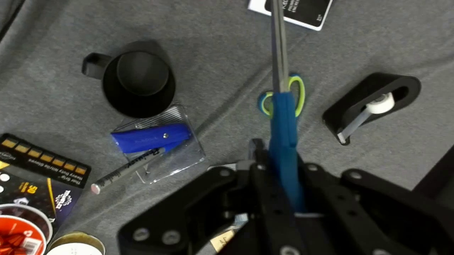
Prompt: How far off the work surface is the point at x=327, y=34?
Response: 0 mm

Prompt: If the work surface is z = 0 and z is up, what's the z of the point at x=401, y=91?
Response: 43 mm

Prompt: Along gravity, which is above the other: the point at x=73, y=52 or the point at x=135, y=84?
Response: the point at x=135, y=84

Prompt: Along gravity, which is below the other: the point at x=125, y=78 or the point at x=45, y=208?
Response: the point at x=125, y=78

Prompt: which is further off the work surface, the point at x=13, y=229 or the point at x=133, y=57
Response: the point at x=13, y=229

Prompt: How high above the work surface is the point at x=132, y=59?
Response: 28 mm

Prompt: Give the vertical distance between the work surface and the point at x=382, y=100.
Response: 53 mm

